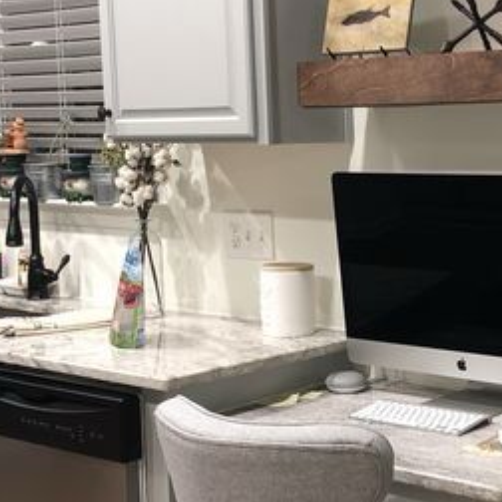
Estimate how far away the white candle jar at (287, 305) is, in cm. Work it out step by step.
Endpoints: (287, 261), (287, 339)
True span ≈ 18.6 cm
Apparent span = 339 - 261 = 78 px
Focal length ≈ 1250 px
Depth = focal length · true span / apparent span = 1250 · 18.6 / 78 = 298.1 cm
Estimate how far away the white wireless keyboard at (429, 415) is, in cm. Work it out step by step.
Endpoints: (359, 408), (483, 426)
True span ≈ 26.2 cm
Apparent span = √((483 - 359)² + (426 - 408)²) = 125 px
Depth = focal length · true span / apparent span = 1250 · 26.2 / 125 = 262.0 cm
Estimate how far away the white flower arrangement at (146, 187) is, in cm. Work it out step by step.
Endpoints: (145, 142), (145, 221)
True span ≈ 21.2 cm
Apparent span = 221 - 142 = 79 px
Depth = focal length · true span / apparent span = 1250 · 21.2 / 79 = 335.4 cm
